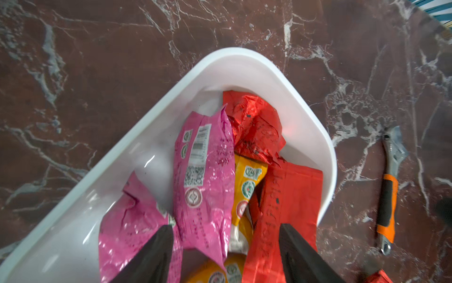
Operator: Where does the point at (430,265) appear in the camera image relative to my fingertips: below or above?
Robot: In the camera image, the point at (430,265) is below the fingertips.
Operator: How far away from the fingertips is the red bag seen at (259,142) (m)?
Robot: The red bag seen at (259,142) sits 0.080 m from the gripper's fingertips.
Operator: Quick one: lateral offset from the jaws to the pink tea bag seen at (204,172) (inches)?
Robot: The left-right offset of the pink tea bag seen at (204,172) with respect to the end effector is 0.7 in to the left.
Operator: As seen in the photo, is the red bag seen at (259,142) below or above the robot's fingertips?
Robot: In the photo, the red bag seen at (259,142) is above the robot's fingertips.
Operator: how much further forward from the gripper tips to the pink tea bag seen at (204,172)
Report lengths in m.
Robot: Counting only the direction the gripper points, the pink tea bag seen at (204,172) is ahead of the jaw tips by 0.041 m.
